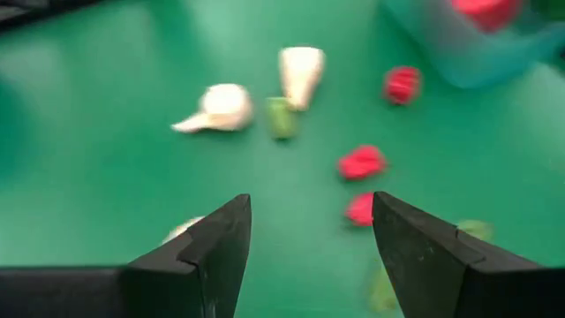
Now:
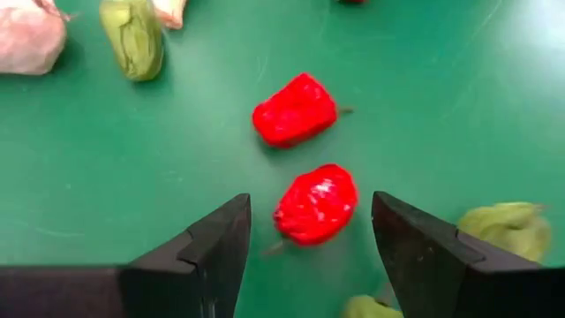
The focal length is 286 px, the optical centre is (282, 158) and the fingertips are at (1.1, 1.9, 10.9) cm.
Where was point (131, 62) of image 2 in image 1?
[281, 129]
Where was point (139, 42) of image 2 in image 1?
[286, 120]
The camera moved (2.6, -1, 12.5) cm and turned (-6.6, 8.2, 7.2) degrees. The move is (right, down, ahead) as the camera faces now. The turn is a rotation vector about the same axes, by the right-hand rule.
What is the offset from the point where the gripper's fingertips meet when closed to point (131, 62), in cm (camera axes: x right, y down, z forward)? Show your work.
In image 1: (281, 129)
Lens distortion: small
Without the rotation = (281, 129) rotated by (6.6, -8.2, -7.2) degrees = (234, 98)
Shift in x = 234 − 131 = 103 px
Pixels from centre = 234 − 282 = -48 px
Depth = (focal length × move right − pixels from centre × move ahead) / shift = (286 × 2.6 − (-48) × 12.5) / 103 = (743.6 − (-600)) / 103 = 1343.6 / 103 = 13.0 cm
Right of the camera = (x − centre x) × depth / focal length = (131 − 282) × 13.0 / 286 = -6.9 cm
Down from the camera = (y − centre y) × depth / focal length = (62 − 158) × 13.0 / 286 = -4.4 cm
From the fingertips = (right, down, depth) − fingertips = (-6.9, -4.4, 13.0) − (1.1, 1.9, 10.9) = (-8.0, -6.3, 2.1) cm
Between the fingers? no
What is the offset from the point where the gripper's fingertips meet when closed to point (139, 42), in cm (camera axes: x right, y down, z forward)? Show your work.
In image 1: (286, 120)
Lens distortion: small
Without the rotation = (286, 120) rotated by (6.6, -8.2, -7.2) degrees = (237, 88)
Shift in x = 237 − 139 = 98 px
Pixels from centre = 237 − 282 = -45 px
Depth = (focal length × move right − pixels from centre × move ahead) / shift = (286 × 2.6 − (-45) × 12.5) / 98 = (743.6 − (-562.5)) / 98 = 1306.1 / 98 = 13.3 cm
Right of the camera = (x − centre x) × depth / focal length = (139 − 282) × 13.3 / 286 = -6.7 cm
Down from the camera = (y − centre y) × depth / focal length = (42 − 158) × 13.3 / 286 = -5.4 cm
From the fingertips = (right, down, depth) − fingertips = (-6.7, -5.4, 13.3) − (1.1, 1.9, 10.9) = (-7.8, -7.3, 2.4) cm
Between the fingers? no
